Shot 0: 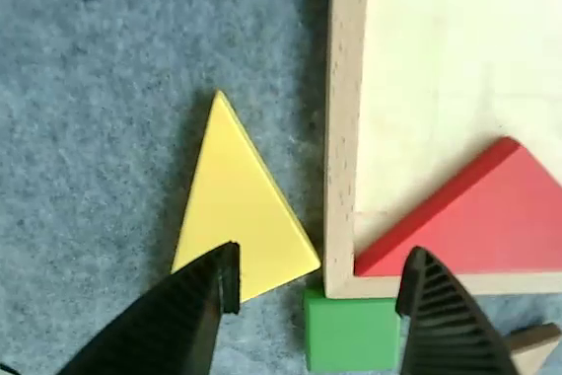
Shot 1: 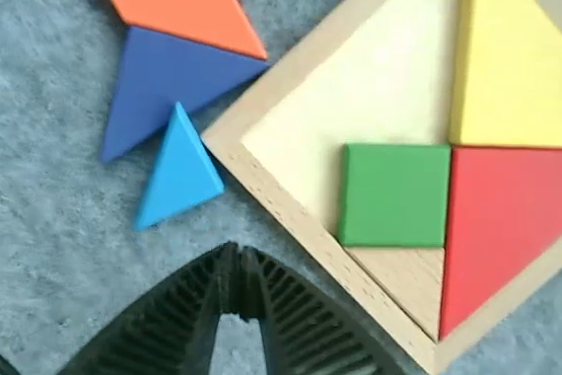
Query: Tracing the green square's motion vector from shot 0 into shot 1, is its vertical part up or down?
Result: Up
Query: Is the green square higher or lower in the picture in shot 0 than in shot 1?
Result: Lower
